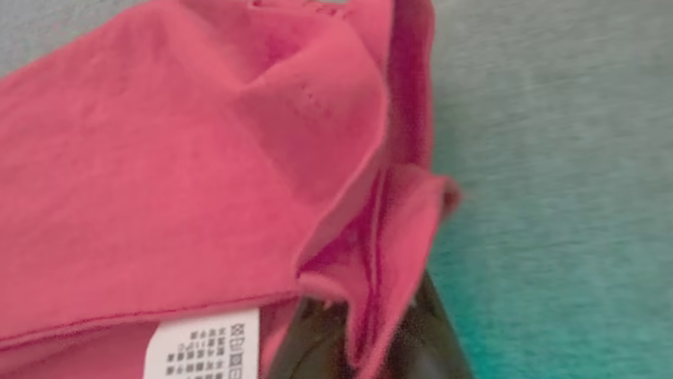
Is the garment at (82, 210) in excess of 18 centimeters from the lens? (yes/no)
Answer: No
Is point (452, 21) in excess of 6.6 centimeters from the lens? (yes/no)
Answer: Yes
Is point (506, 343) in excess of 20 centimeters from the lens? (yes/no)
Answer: No
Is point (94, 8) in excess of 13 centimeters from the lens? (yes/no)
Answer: Yes
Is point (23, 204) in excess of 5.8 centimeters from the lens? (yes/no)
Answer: Yes
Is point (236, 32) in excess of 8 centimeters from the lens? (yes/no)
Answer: Yes
